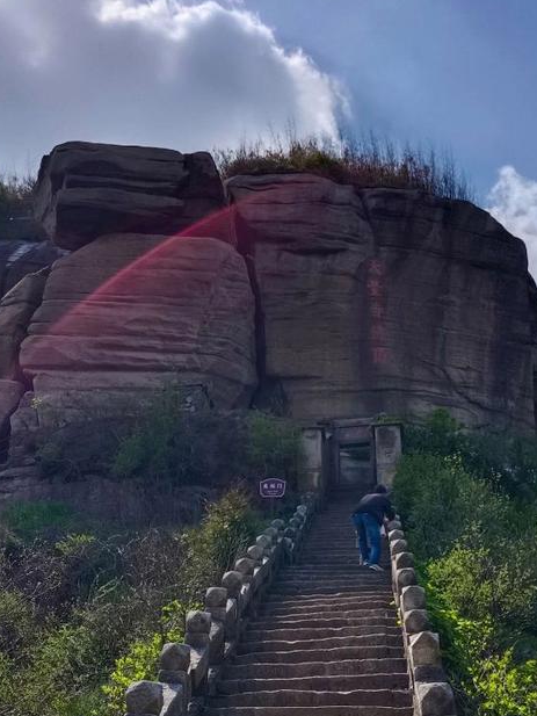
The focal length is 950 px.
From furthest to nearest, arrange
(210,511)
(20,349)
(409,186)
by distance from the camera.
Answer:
(409,186), (20,349), (210,511)

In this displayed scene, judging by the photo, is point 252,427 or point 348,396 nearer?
point 252,427

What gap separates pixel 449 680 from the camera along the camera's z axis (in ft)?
31.4

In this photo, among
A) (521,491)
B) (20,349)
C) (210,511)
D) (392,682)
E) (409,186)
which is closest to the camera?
(392,682)

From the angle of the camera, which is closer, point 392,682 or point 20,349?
point 392,682

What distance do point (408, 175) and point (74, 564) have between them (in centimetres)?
2207

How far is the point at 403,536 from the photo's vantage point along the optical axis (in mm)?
16437

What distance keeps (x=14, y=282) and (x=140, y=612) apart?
20.4 m

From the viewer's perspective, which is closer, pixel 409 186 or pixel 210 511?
pixel 210 511

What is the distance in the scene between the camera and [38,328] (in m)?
28.3

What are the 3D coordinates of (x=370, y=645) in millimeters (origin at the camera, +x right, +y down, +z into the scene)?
(1244, 3502, 11323)

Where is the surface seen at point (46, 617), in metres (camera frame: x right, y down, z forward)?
(-3.80, 4.45, 16.04)

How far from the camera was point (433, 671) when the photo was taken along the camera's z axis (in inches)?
352

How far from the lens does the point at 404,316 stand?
101 ft

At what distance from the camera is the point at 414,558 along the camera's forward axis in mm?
15770

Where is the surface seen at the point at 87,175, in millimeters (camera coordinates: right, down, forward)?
(-5642, -5645, 30425)

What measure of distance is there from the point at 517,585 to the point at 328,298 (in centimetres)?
1868

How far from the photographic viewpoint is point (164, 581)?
16.4 m

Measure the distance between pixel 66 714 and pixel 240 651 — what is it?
2316 millimetres

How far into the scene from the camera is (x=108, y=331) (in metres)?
28.2

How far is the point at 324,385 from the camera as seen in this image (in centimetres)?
2950

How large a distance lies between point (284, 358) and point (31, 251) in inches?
406

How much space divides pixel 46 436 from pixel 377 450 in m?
8.77
